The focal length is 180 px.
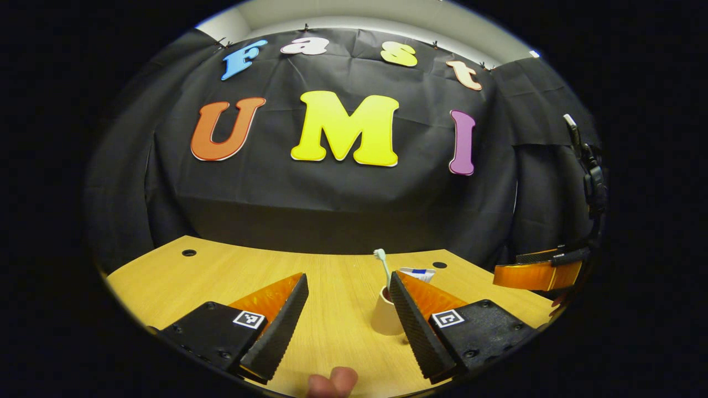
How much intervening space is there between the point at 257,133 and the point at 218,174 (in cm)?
20.9

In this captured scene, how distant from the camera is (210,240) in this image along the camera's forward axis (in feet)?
1.634

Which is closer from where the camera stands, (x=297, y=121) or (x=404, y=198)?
(x=297, y=121)

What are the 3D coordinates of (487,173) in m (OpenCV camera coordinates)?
(0.618, -0.170, 0.623)

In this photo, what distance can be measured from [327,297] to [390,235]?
0.362m

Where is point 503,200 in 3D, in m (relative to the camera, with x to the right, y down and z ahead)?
(0.733, -0.032, 0.625)

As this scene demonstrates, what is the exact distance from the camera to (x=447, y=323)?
0.190 ft

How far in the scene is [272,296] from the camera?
95 millimetres

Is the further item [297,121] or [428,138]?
[428,138]

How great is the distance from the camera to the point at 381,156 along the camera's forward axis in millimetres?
576

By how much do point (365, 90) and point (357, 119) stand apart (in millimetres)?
163

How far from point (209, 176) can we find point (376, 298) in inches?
26.18

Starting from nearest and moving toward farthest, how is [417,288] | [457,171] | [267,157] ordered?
[417,288], [267,157], [457,171]

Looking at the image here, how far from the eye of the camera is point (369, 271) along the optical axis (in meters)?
0.486

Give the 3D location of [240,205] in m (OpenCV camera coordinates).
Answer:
(-0.363, -0.003, 0.498)

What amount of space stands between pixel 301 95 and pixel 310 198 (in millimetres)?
430

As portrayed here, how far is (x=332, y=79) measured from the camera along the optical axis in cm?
51.3

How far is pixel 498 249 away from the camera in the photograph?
2.072ft

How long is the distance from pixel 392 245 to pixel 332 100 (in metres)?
0.635

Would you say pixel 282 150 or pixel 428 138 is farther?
pixel 428 138

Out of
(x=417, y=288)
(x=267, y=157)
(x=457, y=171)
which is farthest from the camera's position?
(x=457, y=171)

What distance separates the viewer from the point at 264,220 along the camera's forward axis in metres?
0.524

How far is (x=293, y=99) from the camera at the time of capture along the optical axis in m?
0.504
